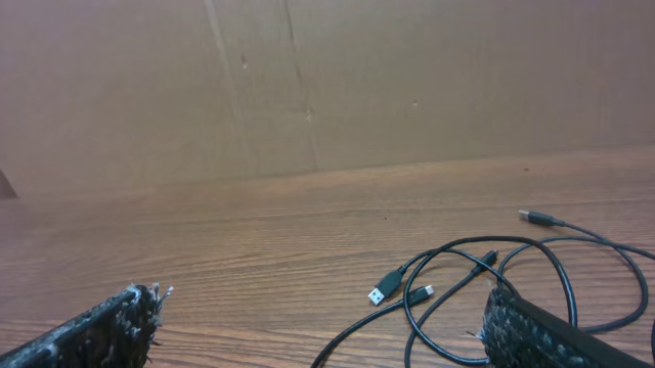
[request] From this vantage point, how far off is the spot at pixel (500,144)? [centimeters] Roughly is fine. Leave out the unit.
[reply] 57
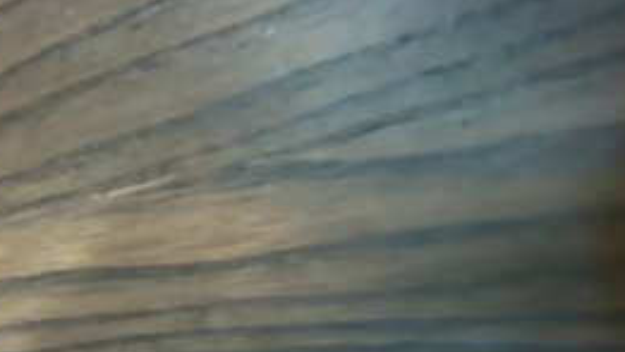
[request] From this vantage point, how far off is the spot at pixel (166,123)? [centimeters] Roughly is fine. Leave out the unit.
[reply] 11
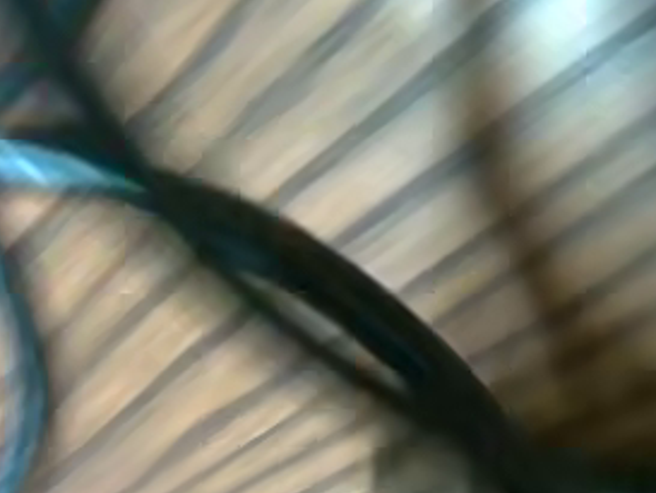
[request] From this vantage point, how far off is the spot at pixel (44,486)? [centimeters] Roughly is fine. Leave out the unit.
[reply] 15
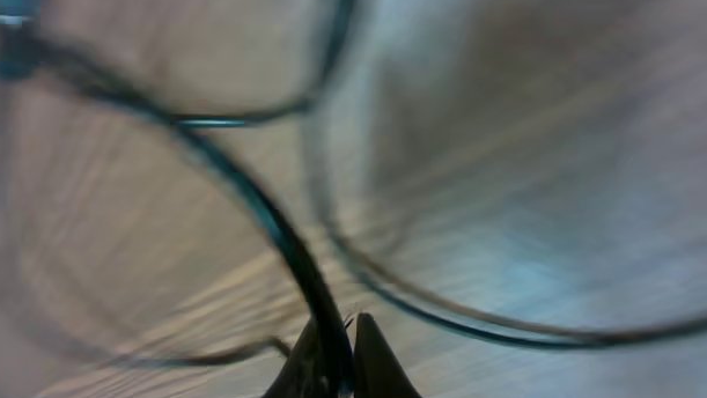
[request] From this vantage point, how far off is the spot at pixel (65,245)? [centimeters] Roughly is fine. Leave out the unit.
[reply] 21
